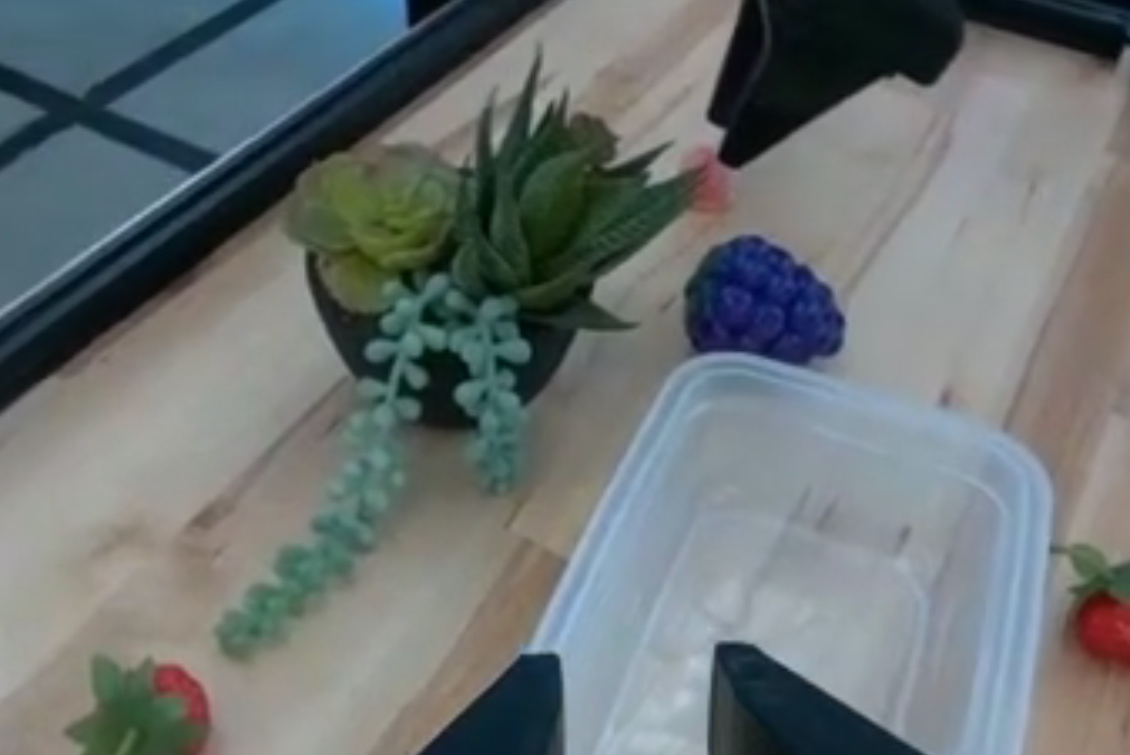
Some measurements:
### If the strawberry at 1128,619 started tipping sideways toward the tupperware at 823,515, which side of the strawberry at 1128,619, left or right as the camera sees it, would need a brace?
Left

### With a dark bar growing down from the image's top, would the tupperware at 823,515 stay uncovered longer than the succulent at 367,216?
Yes

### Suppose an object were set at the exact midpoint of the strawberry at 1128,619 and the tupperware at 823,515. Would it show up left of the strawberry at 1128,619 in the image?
Yes

